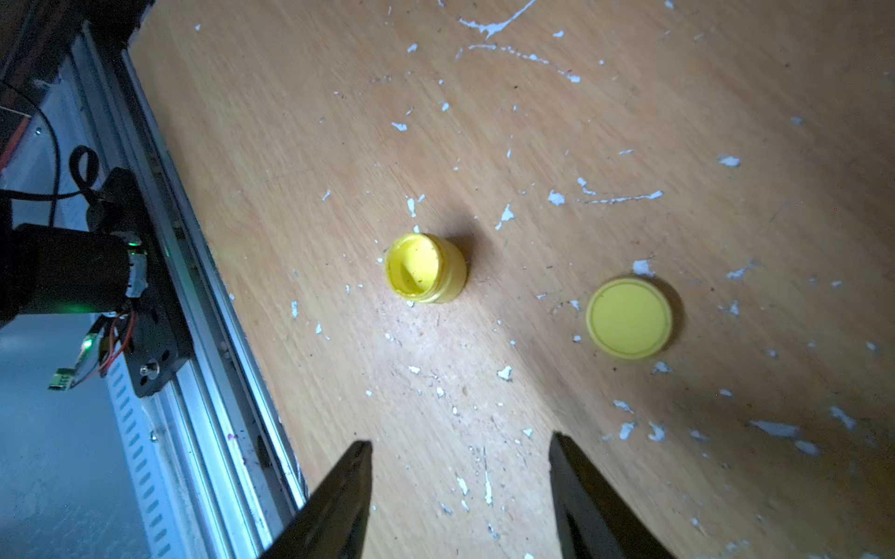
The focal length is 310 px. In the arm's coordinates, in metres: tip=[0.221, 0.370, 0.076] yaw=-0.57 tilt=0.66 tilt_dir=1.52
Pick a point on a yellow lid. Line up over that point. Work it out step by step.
Yellow lid: at (629, 309)
Where the gripper would land: (504, 397)
Offset right in the picture ≈ 0.057 m
Offset up in the picture ≈ 0.043 m
Picture right, in the arm's axes = (cos(yaw), sin(yaw)) = (cos(-0.57), sin(-0.57)) = (0.842, -0.540)
Picture up, in the arm's axes = (-sin(yaw), cos(yaw)) = (0.540, 0.842)
Move = offset right × picture right + offset up × picture up = 0.057 × (0.842, -0.540) + 0.043 × (0.540, 0.842) = (0.071, 0.005) m
Goal = tip + move = (0.221, 0.370) + (0.071, 0.005) = (0.292, 0.375) m
Length of the move = √(0.071² + 0.005²) = 0.071 m
Lined up before the move (within 0.02 m)? 0.071 ≥ 0.02, so no
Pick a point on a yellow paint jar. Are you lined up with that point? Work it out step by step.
Yellow paint jar: at (424, 261)
Where the gripper would land: (504, 397)
Offset right in the picture ≈ -0.033 m
Offset up in the picture ≈ 0.063 m
Picture right, in the arm's axes = (cos(yaw), sin(yaw)) = (cos(-0.57), sin(-0.57)) = (0.842, -0.540)
Picture up, in the arm's axes = (-sin(yaw), cos(yaw)) = (0.540, 0.842)
Move = offset right × picture right + offset up × picture up = -0.033 × (0.842, -0.540) + 0.063 × (0.540, 0.842) = (0.006, 0.071) m
Goal = tip + move = (0.221, 0.370) + (0.006, 0.071) = (0.227, 0.441) m
Length of the move = √(0.006² + 0.071²) = 0.071 m
Lined up (within 0.02 m)? 0.071 ≥ 0.02, so no
